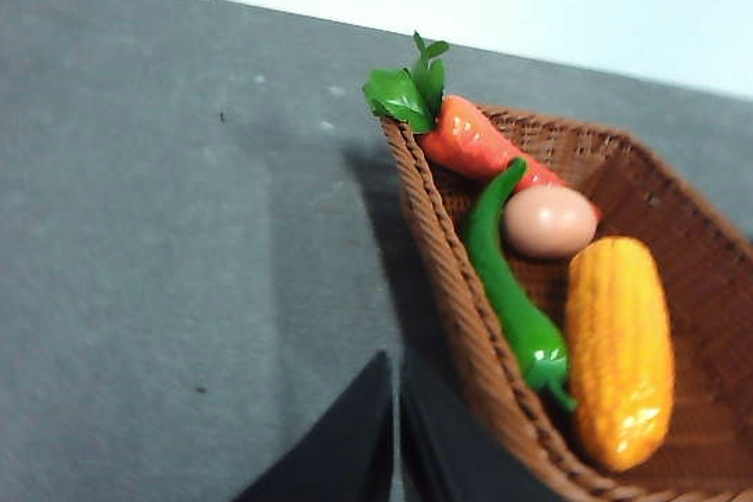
**The small tan-pink egg on the left side of the tool? Reply YES or NO.**
NO.

**The corn on the left side of the tool? Reply YES or NO.**
NO.

**The red-orange carrot on the left side of the tool? Reply YES or NO.**
NO.

**The brown wicker basket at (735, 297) on the left side of the tool? Reply YES or NO.**
NO.

**The green chili pepper on the left side of the tool? Reply YES or NO.**
NO.

**How much more forward travel do the fingers need to be level with the small tan-pink egg? No need to be exact.**
9 inches.

**How far forward until the jaws are level with the brown wicker basket? No need to be exact.**
8 inches.

